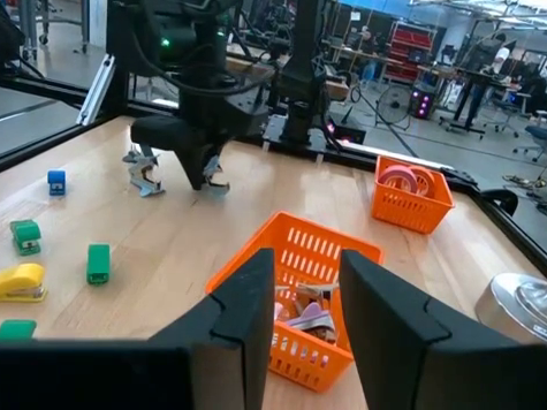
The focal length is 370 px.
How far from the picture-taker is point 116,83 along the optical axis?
2.296 ft

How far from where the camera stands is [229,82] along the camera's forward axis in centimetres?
42.6

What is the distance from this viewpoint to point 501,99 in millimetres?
3987

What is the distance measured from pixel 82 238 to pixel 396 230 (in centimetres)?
39.9

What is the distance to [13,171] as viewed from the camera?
453mm

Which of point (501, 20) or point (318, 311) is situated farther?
point (501, 20)

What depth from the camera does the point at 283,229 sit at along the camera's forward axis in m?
0.379

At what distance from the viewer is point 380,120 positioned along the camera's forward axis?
3.559m

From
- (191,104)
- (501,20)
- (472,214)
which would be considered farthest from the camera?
(501,20)

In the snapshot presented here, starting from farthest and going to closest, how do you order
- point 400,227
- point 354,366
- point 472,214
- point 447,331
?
point 472,214, point 400,227, point 354,366, point 447,331

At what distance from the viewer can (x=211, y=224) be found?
440mm

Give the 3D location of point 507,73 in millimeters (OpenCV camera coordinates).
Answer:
(2383, -1343, 3737)

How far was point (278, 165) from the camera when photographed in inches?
26.03

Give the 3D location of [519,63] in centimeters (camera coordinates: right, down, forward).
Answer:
(247.2, -141.4, 367.3)

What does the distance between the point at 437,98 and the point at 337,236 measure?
4.046 meters

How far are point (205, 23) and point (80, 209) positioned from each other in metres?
0.241

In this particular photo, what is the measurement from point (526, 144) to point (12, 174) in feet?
15.353

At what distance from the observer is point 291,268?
15.05 inches

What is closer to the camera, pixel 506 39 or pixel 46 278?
pixel 46 278

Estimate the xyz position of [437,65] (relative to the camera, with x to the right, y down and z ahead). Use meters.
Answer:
(1.671, -1.429, 3.762)

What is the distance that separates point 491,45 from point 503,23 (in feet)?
0.683

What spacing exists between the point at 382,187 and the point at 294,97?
262 millimetres

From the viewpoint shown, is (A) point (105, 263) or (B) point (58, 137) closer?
(A) point (105, 263)
